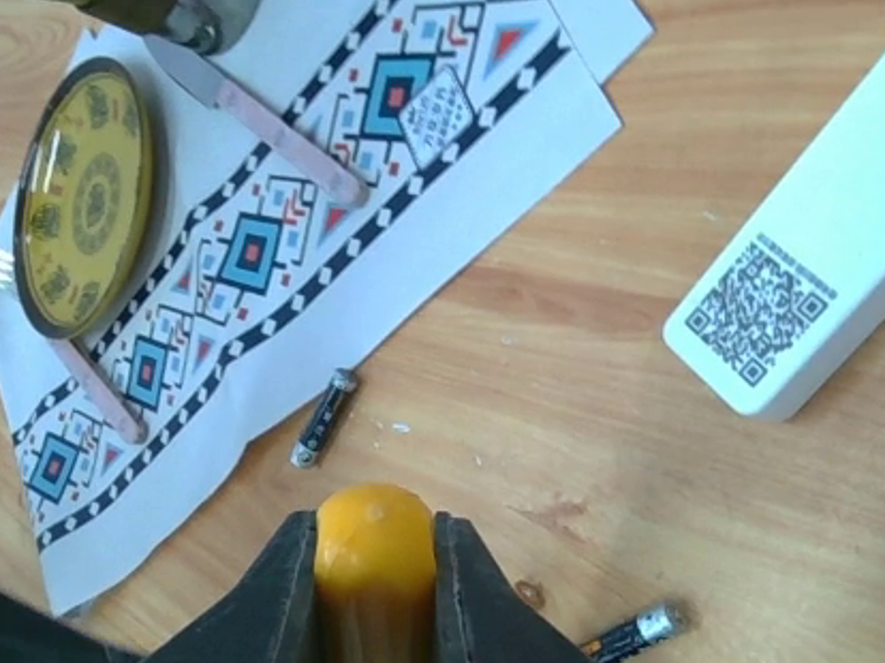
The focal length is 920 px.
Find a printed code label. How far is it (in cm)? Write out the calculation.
Pixel: (764, 304)
Edge pixels: (718, 354), (798, 264)
Size in the image = sqrt((798 - 718)^2 + (354 - 264)^2) = 120 px
Actual size: about 2.7 cm
Depth = focal length * actual size / size in the image = 920 * 2.7 / 120 = 20.7 cm
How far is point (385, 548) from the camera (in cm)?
12.2
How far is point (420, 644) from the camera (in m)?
0.13
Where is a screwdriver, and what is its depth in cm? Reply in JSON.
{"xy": [373, 552], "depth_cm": 12.2}
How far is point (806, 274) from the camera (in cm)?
20.9
